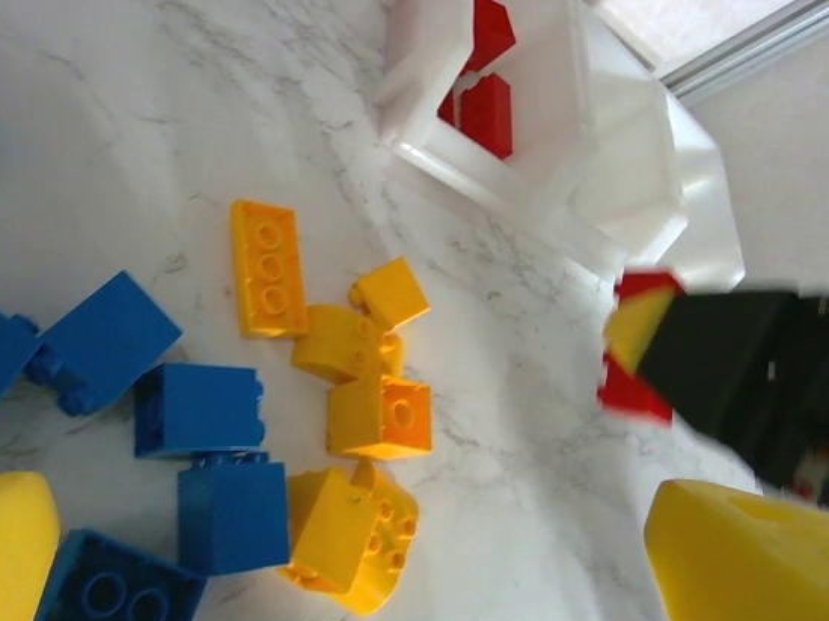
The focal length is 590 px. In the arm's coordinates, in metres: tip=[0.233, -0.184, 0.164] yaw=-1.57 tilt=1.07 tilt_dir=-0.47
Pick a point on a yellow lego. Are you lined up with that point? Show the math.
Yellow lego: at (272, 299)
Spot straight below the gripper: (93, 526)
Gap right in the image ~ 0.067 m
Gap up in the image ~ 0.104 m
Image right, in the arm's axes = (cos(yaw), sin(yaw)) = (cos(-1.57), sin(-1.57)) = (0.001, -1.000)
Image up, in the arm's axes = (-sin(yaw), cos(yaw)) = (1.000, 0.001)
Move = gap right * image right + gap up * image up = 0.067 * (0.001, -1.000) + 0.104 * (1.000, 0.001) = (0.104, -0.067) m
New position = tip + move = (0.233, -0.184) + (0.104, -0.067) = (0.337, -0.251) m
Distance to move = sqrt(0.104**2 + (-0.067)**2) = 0.124 m
Lined up (within 0.02 m)? 0.124 >= 0.02, so no
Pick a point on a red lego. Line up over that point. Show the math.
Red lego: at (486, 103)
Spot straight below the gripper: (93, 526)
Gap right in the image ~ 0.213 m
Gap up in the image ~ 0.287 m
Image right, in the arm's axes = (cos(yaw), sin(yaw)) = (cos(-1.57), sin(-1.57)) = (0.001, -1.000)
Image up, in the arm's axes = (-sin(yaw), cos(yaw)) = (1.000, 0.001)
Move = gap right * image right + gap up * image up = 0.213 * (0.001, -1.000) + 0.287 * (1.000, 0.001) = (0.287, -0.213) m
New position = tip + move = (0.233, -0.184) + (0.287, -0.213) = (0.520, -0.397) m
Distance to move = sqrt(0.287**2 + (-0.213)**2) = 0.357 m
Lined up before the move (within 0.02 m)? 0.357 >= 0.02, so no
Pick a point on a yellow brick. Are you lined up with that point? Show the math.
Yellow brick: at (388, 291)
Spot straight below the gripper: (93, 526)
Gap right in the image ~ 0.129 m
Gap up in the image ~ 0.122 m
Image right, in the arm's axes = (cos(yaw), sin(yaw)) = (cos(-1.57), sin(-1.57)) = (0.001, -1.000)
Image up, in the arm's axes = (-sin(yaw), cos(yaw)) = (1.000, 0.001)
Move = gap right * image right + gap up * image up = 0.129 * (0.001, -1.000) + 0.122 * (1.000, 0.001) = (0.122, -0.129) m
New position = tip + move = (0.233, -0.184) + (0.122, -0.129) = (0.355, -0.313) m
Distance to move = sqrt(0.122**2 + (-0.129)**2) = 0.178 m
Lined up (within 0.02 m)? 0.178 >= 0.02, so no
